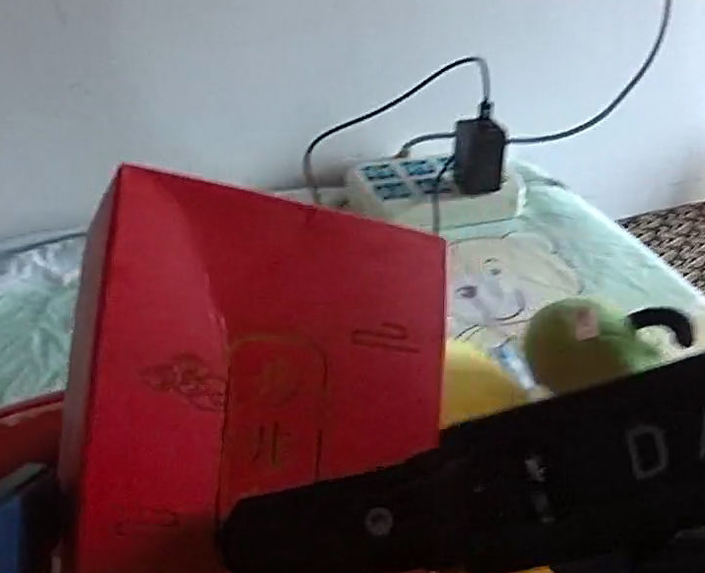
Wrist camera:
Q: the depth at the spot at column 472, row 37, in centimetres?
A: 76 centimetres
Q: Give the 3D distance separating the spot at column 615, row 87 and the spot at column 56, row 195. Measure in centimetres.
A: 68 centimetres
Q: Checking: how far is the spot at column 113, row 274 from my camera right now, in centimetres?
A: 12 centimetres
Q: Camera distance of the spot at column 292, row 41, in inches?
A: 27 inches
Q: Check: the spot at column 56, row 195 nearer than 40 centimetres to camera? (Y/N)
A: N
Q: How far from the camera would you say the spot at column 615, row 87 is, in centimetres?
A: 88 centimetres
